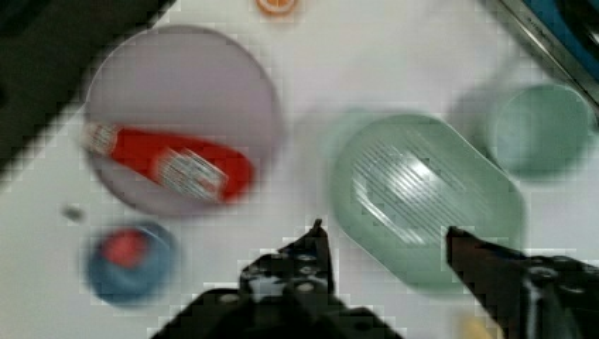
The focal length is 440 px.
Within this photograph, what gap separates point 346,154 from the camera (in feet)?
1.84

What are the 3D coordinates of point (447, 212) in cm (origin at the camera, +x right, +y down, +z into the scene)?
(17.7, 6.0, 54.7)

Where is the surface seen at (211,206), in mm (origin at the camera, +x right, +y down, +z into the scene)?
(-124, 55, 567)

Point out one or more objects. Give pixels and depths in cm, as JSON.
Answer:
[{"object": "strainer", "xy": [424, 191], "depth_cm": 54.6}]

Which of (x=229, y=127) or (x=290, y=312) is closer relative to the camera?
(x=290, y=312)

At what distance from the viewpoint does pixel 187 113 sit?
550 mm

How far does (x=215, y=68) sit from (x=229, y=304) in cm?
48.9

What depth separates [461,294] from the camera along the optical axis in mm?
564

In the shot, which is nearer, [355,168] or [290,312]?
[290,312]

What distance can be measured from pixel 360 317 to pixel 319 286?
24 millimetres

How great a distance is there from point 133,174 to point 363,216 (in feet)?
0.97

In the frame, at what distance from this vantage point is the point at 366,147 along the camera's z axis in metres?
0.55

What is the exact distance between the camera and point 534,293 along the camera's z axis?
0.12 m

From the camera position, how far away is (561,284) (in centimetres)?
11.4

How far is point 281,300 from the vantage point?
10.9cm

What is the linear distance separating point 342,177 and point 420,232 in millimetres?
119

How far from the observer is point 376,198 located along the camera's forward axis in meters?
0.55
